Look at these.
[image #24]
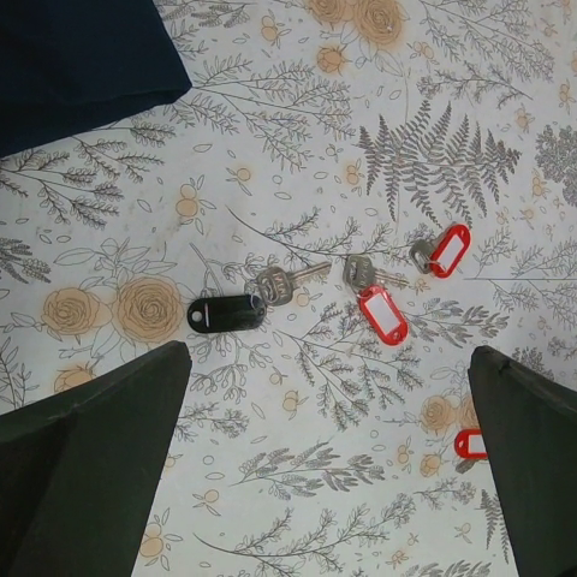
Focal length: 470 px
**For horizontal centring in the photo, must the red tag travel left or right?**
left

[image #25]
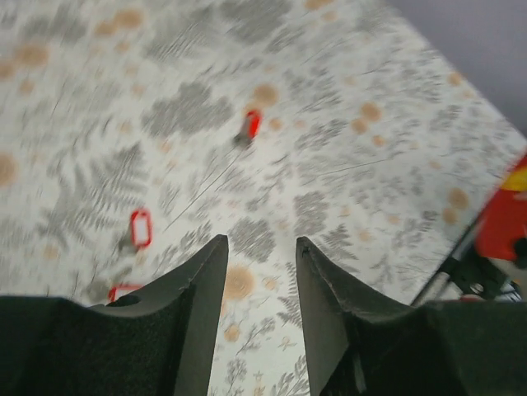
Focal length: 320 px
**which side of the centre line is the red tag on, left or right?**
left

